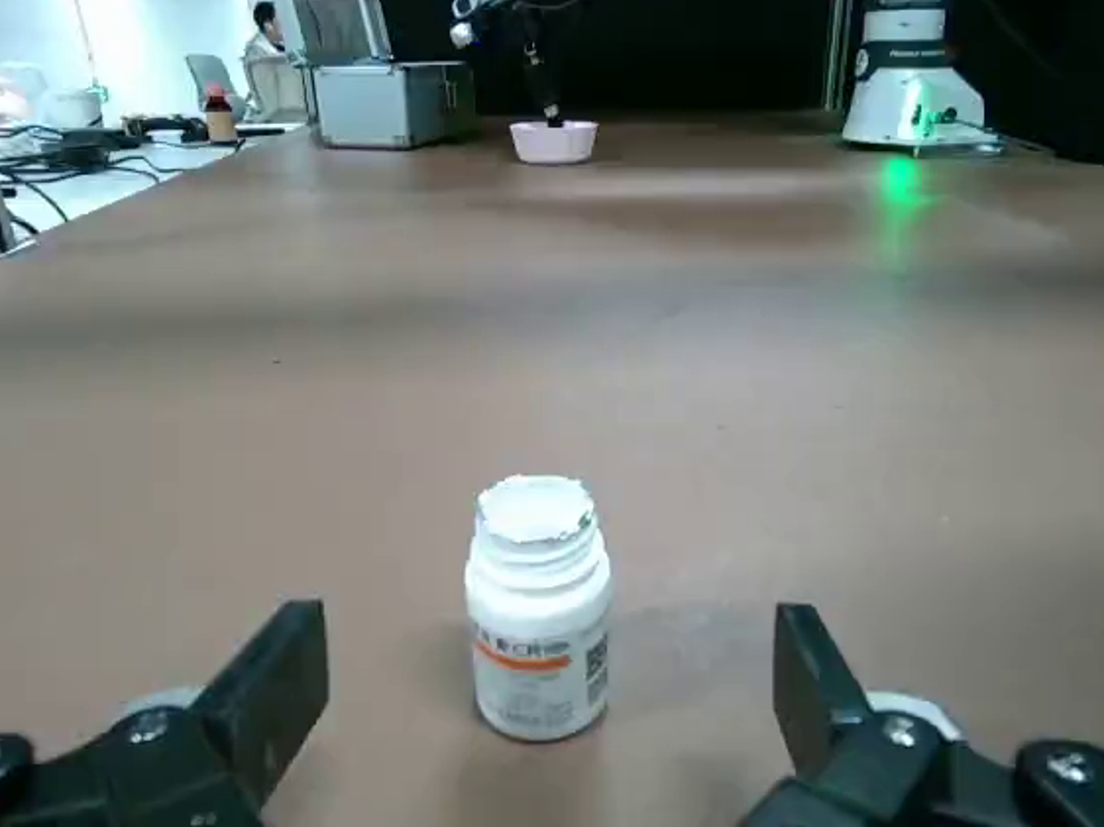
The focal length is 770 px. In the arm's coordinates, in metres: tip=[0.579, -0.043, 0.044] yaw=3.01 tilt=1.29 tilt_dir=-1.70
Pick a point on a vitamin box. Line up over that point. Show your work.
Vitamin box: at (537, 611)
Spot straight below the gripper: (565, 763)
Gap right in the picture ≈ -0.004 m
Gap up in the picture ≈ 0.007 m
Picture right, in the arm's axes = (cos(yaw), sin(yaw)) = (cos(3.01), sin(3.01)) = (-0.991, 0.131)
Picture up, in the arm's axes = (-sin(yaw), cos(yaw)) = (-0.131, -0.991)
Move = gap right × picture right + gap up × picture up = -0.004 × (-0.991, 0.131) + 0.007 × (-0.131, -0.991) = (0.003, -0.007) m
Target = tip + move = (0.579, -0.043) + (0.003, -0.007) = (0.582, -0.050) m
Distance to move = √(0.003² + (-0.007)²) = 0.008 m
Lined up before moving (within 0.02 m)? 0.008 < 0.02, so yes
